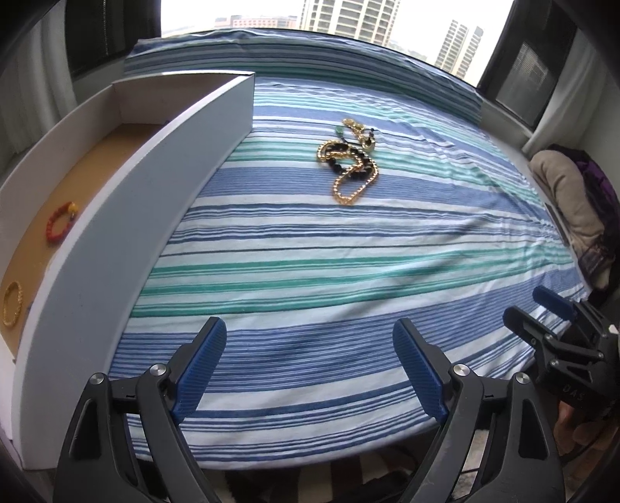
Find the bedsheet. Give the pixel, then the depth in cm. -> (349, 271), 20.3 cm
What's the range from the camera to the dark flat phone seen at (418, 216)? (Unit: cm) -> I don't see any dark flat phone in this image.
